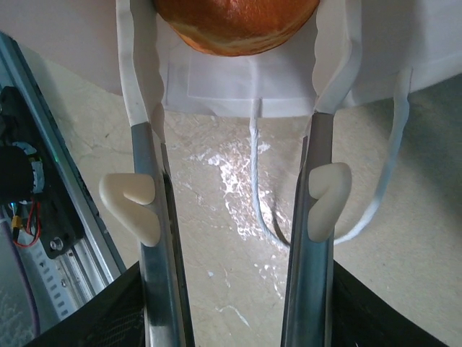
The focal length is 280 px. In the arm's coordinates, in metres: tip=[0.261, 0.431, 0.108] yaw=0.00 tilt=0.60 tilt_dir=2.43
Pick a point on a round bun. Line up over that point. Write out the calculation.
Round bun: pixel (228, 28)
Going straight down, the gripper lands at: (235, 268)
Gap right in the image ≈ -0.015 m
Gap up in the image ≈ 0.089 m
Image right, in the arm's axes = (cos(yaw), sin(yaw)) = (cos(0.00), sin(0.00)) = (1.000, 0.000)
Image up, in the arm's axes = (-sin(yaw), cos(yaw)) = (0.000, 1.000)
Move = gap right * image right + gap up * image up = -0.015 * (1.000, 0.000) + 0.089 * (0.000, 1.000) = (-0.015, 0.089) m
Target = tip + move = (0.261, 0.431) + (-0.015, 0.089) = (0.246, 0.520) m
Distance to move = sqrt((-0.015)^2 + 0.089^2) = 0.090 m
Lined up to begin with (within 0.02 m)? 0.090 >= 0.02, so no
